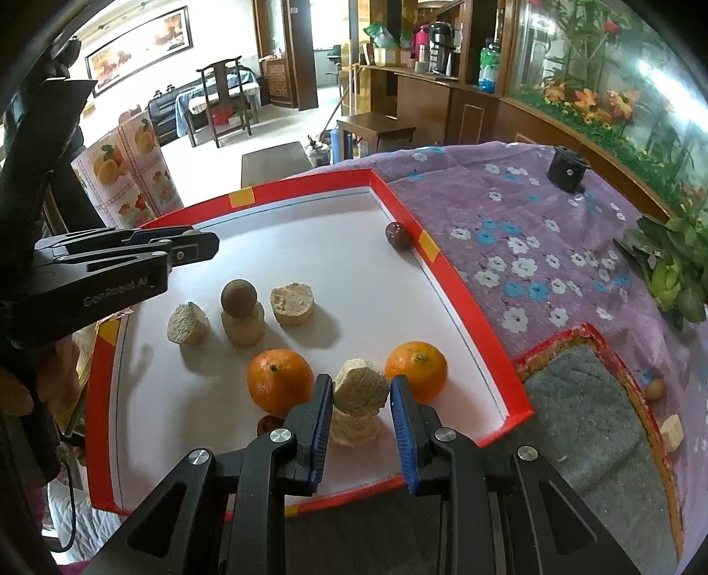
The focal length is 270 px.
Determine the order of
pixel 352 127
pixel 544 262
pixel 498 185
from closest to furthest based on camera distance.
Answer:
pixel 544 262
pixel 498 185
pixel 352 127

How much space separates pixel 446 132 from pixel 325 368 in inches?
59.36

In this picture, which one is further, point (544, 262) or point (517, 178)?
point (517, 178)

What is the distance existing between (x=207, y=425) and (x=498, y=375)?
0.175m

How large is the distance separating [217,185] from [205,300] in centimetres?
207.0

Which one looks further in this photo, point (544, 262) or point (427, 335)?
point (544, 262)

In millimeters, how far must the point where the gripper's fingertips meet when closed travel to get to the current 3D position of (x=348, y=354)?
38

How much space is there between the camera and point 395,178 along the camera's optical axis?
0.291 metres

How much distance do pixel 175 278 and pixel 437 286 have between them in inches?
8.67

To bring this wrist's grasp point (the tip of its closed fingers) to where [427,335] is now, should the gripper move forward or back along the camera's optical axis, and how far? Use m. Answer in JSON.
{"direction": "forward", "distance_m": 0.045}

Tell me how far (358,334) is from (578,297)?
213mm

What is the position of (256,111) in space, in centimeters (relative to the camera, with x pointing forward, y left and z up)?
(255.2, 125.6, 254.8)

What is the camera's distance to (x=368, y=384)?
0.113 m

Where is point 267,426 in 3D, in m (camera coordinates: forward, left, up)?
(0.126, 0.046, -0.057)

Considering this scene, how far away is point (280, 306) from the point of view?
0.540ft

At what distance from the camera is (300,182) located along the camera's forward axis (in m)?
0.250

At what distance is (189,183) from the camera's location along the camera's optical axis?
5.978 feet

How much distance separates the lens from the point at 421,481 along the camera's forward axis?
2.53 inches

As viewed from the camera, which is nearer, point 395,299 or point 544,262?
point 395,299

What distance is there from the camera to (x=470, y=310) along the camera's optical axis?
0.162 metres

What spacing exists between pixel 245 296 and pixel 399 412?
0.330ft

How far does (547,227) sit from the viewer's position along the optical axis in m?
0.253

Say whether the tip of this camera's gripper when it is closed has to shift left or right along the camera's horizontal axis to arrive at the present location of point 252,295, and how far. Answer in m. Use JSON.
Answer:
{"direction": "left", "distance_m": 0.059}

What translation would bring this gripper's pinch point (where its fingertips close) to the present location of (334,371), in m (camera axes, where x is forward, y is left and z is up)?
(0.029, 0.014, 0.003)

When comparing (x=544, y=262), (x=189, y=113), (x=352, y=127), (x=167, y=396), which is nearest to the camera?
(x=167, y=396)

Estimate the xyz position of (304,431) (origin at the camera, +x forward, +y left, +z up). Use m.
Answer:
(0.081, 0.017, -0.038)

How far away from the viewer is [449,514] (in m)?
0.049
